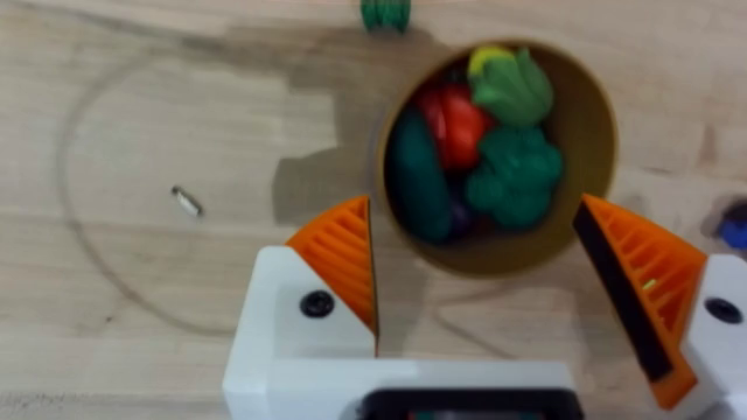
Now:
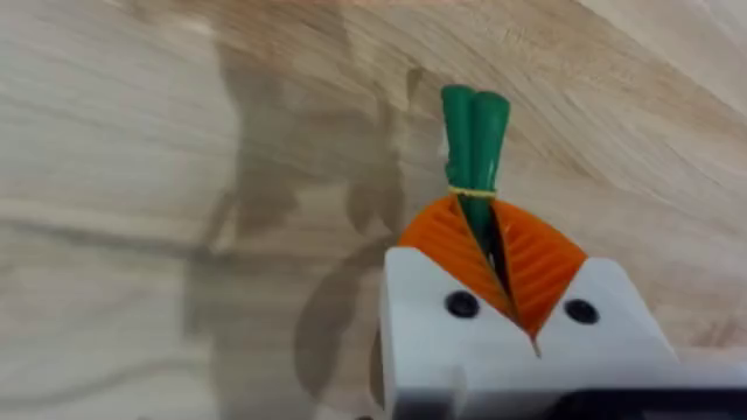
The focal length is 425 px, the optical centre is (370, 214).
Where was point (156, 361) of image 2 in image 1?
[186, 130]
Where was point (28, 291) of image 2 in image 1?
[103, 70]
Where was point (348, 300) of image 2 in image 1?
[324, 90]
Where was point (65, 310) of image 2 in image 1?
[125, 86]
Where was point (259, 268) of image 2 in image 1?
[247, 59]
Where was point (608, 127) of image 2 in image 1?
out of view
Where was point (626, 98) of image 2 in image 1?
out of view
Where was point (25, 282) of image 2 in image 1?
[100, 64]
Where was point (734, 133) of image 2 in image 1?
out of view
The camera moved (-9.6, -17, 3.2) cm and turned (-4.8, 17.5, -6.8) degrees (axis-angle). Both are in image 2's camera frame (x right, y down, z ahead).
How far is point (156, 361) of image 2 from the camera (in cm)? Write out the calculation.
Match in image 1: (186, 130)
Lens distortion: small
Without the rotation = (186, 130) rotated by (4.8, -17.5, 6.8) degrees = (12, 34)
Shift in y = 34 - 361 = -327 px
Pixels from centre = 34 - 214 = -180 px
Depth = (focal length · move down - pixels from centre · move ahead) / shift = (425 · (-17) - (-180) · 3.2) / (-327) = (-7225 - (-576)) / (-327) = -6649 / (-327) = 20.3 cm
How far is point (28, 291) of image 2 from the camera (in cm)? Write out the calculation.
Match in image 1: (103, 70)
Lens distortion: small
Without the rotation = (103, 70) rotated by (4.8, -17.5, 6.8) degrees = (-118, -75)
Shift in y = -75 - 291 = -366 px
Pixels from centre = -75 - 214 = -289 px
Depth = (focal length · move down - pixels from centre · move ahead) / shift = (425 · (-17) - (-289) · 3.2) / (-366) = (-7225 - (-924.8)) / (-366) = -6300.2 / (-366) = 17.2 cm
